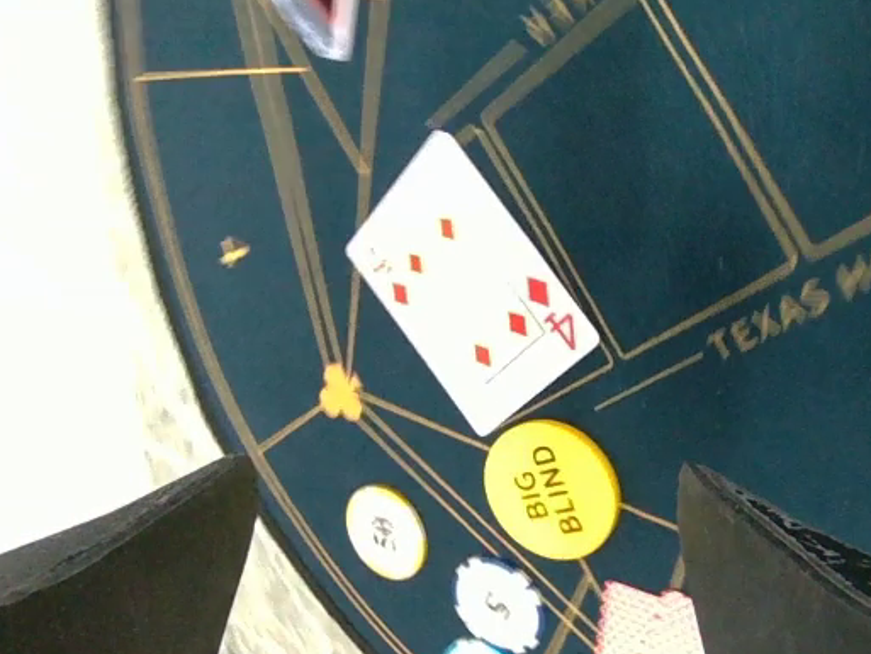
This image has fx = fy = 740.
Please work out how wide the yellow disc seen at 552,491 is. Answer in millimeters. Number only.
50

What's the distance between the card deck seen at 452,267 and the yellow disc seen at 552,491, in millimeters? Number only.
85

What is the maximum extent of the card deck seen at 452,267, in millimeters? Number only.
89

